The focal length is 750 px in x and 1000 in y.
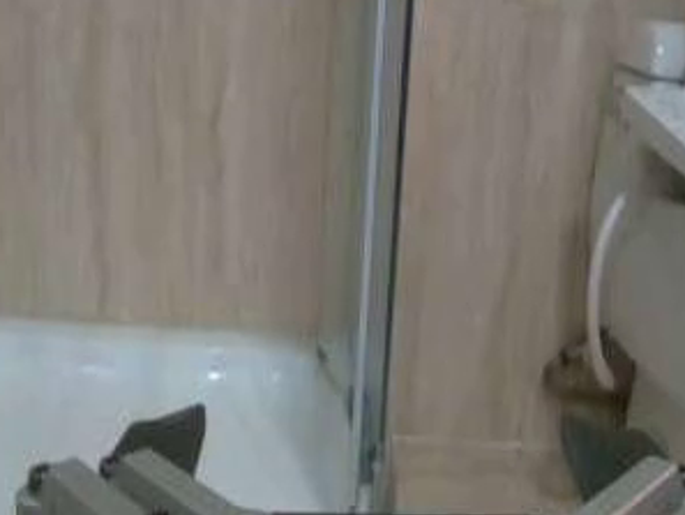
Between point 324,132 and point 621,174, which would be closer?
point 621,174

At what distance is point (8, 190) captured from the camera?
46.82 inches

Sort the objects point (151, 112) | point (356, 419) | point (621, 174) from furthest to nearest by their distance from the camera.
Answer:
point (151, 112) → point (621, 174) → point (356, 419)

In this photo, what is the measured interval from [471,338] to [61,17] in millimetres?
770

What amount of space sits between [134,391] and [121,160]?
27.1 cm

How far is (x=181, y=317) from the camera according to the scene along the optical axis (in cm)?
124.5

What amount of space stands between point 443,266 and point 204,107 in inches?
17.35

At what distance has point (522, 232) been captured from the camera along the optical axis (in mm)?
1266

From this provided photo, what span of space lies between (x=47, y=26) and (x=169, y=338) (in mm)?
414

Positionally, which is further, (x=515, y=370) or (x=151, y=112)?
(x=515, y=370)

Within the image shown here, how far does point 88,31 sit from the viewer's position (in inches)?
45.40

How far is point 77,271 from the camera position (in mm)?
1221

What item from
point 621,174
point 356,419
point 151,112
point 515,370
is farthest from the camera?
point 515,370

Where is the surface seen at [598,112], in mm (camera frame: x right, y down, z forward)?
(428, -183, 1239)

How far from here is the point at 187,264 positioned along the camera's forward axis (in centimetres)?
123.0

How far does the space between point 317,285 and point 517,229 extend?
34.3 centimetres

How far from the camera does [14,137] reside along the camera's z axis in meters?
1.175

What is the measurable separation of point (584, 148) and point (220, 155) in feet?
1.973

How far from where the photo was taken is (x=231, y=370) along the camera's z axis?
1.207 metres

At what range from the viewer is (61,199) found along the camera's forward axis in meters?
1.198

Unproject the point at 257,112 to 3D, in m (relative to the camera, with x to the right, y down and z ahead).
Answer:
(-0.133, -0.175, 1.193)

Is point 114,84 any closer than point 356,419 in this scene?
No

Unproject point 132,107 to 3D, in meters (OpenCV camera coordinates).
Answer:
(-0.328, -0.178, 1.180)
